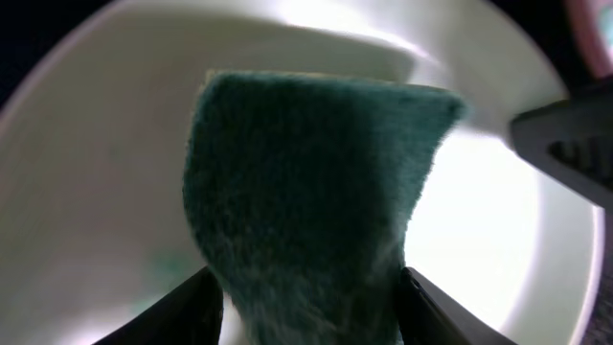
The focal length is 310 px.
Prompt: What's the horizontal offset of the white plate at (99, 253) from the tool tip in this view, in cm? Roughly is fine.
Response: Left by 6 centimetres

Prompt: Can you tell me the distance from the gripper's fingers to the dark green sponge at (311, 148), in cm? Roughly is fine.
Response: 5 centimetres

